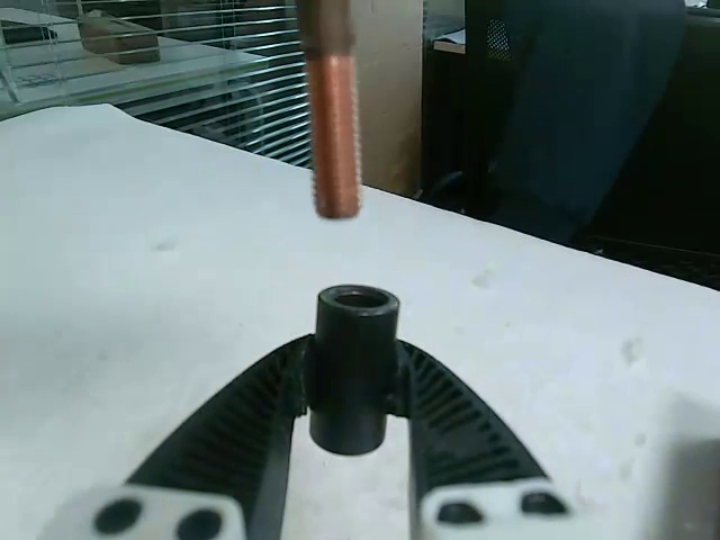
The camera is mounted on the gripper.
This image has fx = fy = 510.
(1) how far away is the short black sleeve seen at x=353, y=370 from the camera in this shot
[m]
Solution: ~0.12 m
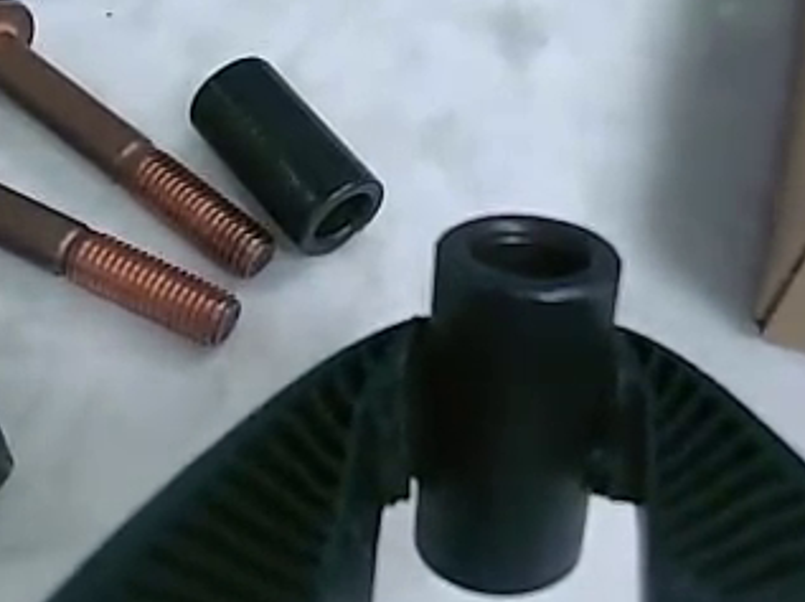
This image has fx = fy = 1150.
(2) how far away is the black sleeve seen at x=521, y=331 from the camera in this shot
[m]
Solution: ~0.11 m
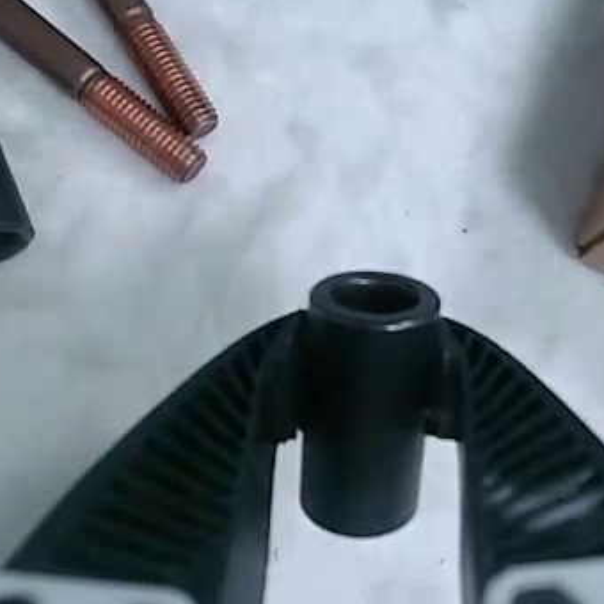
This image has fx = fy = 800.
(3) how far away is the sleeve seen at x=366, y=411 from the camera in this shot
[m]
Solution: ~0.11 m
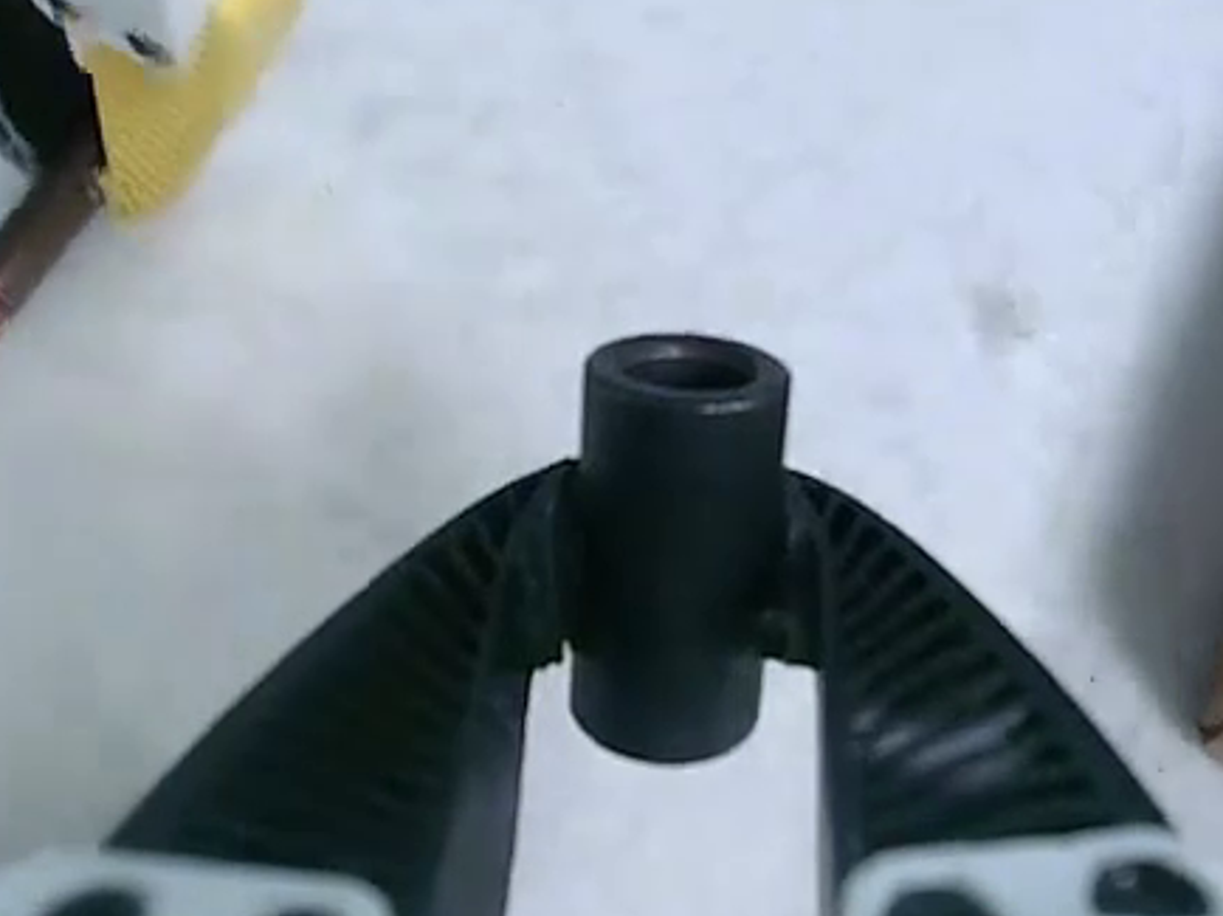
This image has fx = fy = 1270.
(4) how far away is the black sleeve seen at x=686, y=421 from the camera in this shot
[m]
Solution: ~0.11 m
